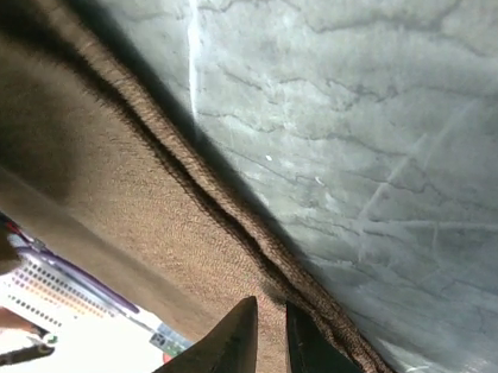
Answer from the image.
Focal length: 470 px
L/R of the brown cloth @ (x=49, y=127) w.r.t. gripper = left
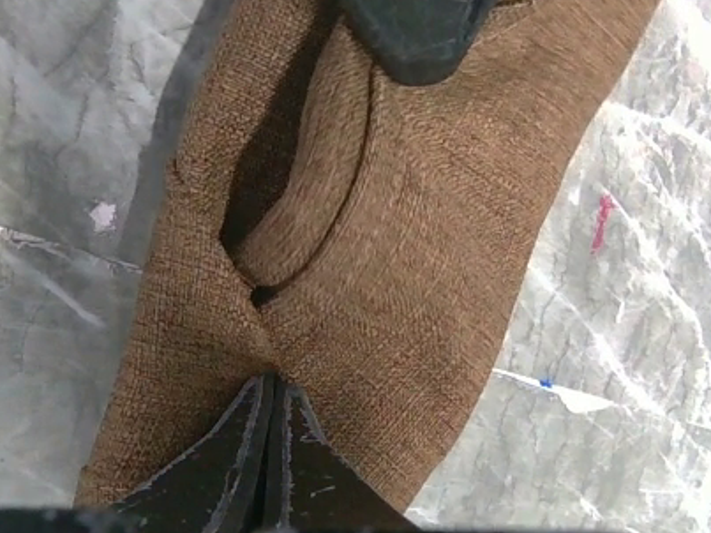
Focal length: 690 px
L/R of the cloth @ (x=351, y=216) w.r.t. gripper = right
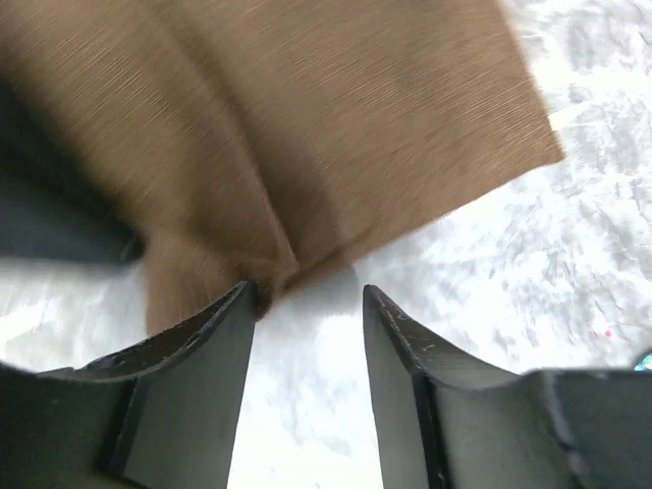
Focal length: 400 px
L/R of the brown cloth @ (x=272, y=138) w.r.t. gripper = left
